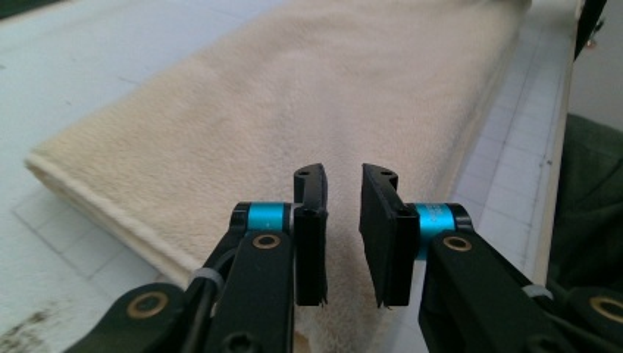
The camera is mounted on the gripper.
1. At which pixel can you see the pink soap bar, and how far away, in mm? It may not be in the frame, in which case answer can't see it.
can't see it
2. please estimate depth for pixel column 598, row 172
I need it in mm.
About 293 millimetres
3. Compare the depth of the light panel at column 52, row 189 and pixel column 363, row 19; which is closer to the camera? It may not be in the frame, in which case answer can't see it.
can't see it
